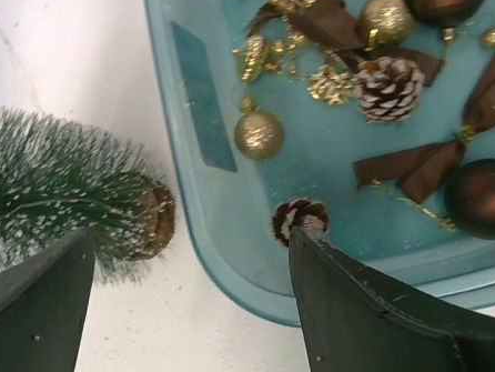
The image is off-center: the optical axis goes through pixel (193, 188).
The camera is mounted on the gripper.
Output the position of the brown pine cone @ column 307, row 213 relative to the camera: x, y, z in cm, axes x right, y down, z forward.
(7.8, 1.8, 29.7)
